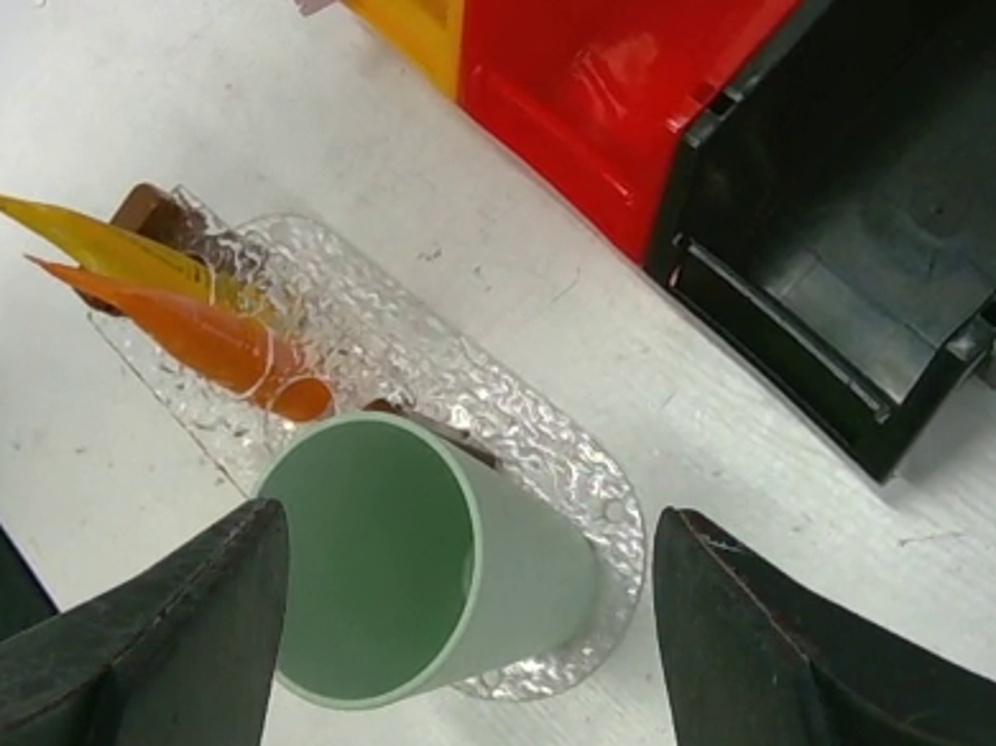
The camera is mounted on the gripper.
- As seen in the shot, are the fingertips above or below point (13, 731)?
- Above.
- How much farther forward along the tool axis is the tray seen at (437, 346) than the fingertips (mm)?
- 232 mm.
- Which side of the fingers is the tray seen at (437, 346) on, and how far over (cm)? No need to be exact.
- Left by 2 cm.
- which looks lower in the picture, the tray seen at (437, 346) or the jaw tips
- The jaw tips.
